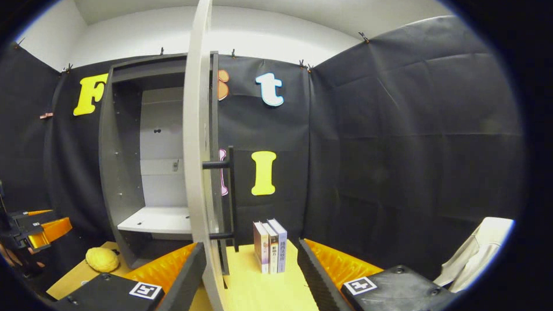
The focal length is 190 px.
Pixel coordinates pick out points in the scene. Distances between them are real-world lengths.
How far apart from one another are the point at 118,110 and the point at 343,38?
7.064 ft

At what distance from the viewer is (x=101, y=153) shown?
1.178ft

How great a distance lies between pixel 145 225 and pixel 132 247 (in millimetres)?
167

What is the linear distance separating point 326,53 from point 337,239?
5.485 feet

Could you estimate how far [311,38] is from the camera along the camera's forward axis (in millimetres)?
1388

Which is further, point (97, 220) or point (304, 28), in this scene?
point (304, 28)

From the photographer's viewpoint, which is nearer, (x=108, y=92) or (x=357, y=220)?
(x=108, y=92)

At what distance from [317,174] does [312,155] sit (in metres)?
0.143

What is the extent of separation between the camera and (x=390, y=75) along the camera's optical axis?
2.250 ft

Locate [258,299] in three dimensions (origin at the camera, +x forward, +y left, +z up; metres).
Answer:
(0.465, 0.037, -0.568)

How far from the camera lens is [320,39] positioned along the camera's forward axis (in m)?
1.434

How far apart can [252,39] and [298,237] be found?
1713 millimetres

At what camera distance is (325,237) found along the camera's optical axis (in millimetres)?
1061

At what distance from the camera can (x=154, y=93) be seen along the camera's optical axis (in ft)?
2.142

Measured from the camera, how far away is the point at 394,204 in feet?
2.270

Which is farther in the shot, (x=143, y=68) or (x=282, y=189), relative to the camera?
(x=282, y=189)

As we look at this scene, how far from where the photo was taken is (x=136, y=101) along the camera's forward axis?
0.590m

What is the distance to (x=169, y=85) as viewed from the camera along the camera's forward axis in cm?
64.0

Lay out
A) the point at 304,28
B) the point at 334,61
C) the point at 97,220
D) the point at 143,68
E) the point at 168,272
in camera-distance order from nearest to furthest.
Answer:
the point at 168,272
the point at 143,68
the point at 97,220
the point at 334,61
the point at 304,28

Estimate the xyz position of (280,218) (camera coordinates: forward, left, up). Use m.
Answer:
(1.164, -0.035, -0.468)

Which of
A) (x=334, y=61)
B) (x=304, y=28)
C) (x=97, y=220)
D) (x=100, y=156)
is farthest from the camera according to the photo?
(x=304, y=28)

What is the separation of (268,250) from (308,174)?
2.311 feet

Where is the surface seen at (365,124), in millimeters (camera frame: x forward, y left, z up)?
(857, -457, 176)
